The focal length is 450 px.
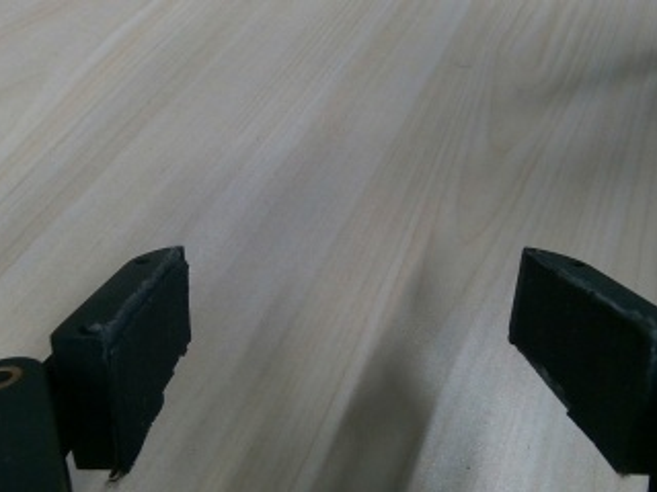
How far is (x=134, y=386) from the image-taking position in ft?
0.229

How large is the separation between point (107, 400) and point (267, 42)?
16.4 cm

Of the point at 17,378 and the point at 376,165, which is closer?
the point at 17,378

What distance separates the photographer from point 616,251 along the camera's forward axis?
156 mm

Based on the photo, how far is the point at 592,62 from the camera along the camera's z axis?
199 millimetres

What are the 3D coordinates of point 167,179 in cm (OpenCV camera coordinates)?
(-5.6, -2.3, 15.2)

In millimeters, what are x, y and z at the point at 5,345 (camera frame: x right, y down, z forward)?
(-92, 28, 122)

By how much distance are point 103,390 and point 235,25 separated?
0.172 meters

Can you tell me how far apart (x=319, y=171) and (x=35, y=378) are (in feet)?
0.377

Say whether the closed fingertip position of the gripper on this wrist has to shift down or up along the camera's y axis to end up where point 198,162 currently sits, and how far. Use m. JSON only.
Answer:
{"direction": "up", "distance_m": 0.037}

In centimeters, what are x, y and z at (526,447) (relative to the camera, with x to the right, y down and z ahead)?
(5.5, 5.6, 12.5)

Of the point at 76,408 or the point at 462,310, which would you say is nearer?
the point at 76,408

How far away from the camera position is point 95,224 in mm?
142

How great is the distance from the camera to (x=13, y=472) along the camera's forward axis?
1.81 inches

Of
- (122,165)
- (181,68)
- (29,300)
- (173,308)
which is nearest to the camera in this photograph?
(173,308)

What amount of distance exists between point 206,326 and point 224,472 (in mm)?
40

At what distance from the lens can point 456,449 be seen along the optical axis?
0.402 ft

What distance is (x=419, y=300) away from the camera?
5.55 inches

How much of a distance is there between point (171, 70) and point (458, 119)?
0.379ft

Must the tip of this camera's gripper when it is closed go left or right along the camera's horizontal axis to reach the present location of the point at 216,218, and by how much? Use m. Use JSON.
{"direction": "left", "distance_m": 0.043}

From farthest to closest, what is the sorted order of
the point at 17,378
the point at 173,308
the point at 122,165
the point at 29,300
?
the point at 122,165 → the point at 29,300 → the point at 173,308 → the point at 17,378

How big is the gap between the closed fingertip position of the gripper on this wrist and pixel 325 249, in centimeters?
3.3

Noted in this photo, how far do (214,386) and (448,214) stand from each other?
0.095m

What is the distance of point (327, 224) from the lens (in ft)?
0.491

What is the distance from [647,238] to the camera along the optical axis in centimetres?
16.0

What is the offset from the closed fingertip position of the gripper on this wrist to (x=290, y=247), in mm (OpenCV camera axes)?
(-18, -7, 31)

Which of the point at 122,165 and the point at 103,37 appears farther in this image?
the point at 103,37
